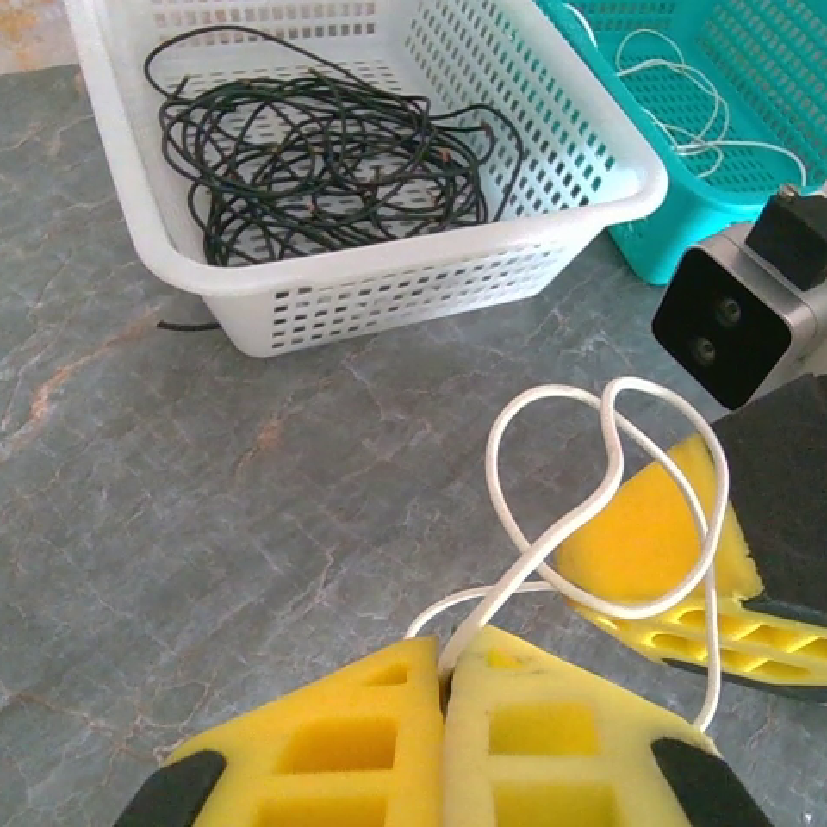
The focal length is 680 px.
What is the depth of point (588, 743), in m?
0.068
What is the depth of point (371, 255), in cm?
28.6
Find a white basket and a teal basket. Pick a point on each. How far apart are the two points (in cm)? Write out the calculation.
White basket: at (591, 176), depth ≈ 38.6 cm
Teal basket: at (810, 78), depth ≈ 53.4 cm
Gap in the image plane ≈ 24.5 cm
Depth gap = 53.4 − 38.6 = 14.8 cm
Total distance = √(gap in the image plane² + depth gap²) = √(24.5² + 14.8²) = 28.6 cm
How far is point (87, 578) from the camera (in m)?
0.298
